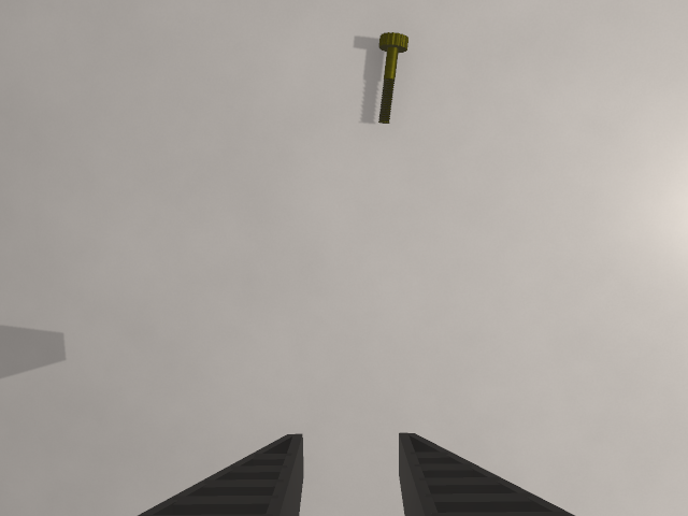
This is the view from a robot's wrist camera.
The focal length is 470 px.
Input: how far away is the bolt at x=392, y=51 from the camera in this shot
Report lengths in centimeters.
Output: The bolt at x=392, y=51 sits about 19.5 cm away.
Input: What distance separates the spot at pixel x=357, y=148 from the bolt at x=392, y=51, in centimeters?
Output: It comes to 4.2 cm.
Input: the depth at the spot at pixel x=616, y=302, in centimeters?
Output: 21.2 cm.
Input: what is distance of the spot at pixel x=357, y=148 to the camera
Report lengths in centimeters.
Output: Depth: 21.0 cm.
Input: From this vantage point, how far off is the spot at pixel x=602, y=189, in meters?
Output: Somewhere near 0.205 m.
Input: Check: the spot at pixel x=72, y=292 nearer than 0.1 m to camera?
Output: no
